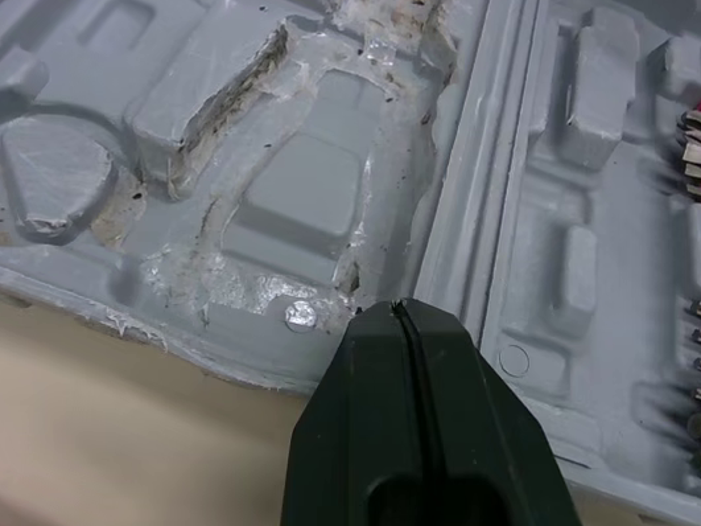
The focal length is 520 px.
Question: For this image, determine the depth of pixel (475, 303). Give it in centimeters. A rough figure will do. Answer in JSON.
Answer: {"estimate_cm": 12}

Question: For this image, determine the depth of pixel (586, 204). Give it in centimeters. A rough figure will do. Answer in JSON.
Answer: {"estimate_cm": 15}

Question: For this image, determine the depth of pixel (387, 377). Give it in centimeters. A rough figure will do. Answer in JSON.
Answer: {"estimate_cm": 7}

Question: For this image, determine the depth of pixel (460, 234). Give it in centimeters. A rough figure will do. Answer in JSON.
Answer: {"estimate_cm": 13}

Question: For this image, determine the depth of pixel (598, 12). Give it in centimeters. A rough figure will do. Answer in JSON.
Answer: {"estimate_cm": 18}

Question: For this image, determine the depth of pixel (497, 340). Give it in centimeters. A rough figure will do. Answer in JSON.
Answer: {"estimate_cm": 11}

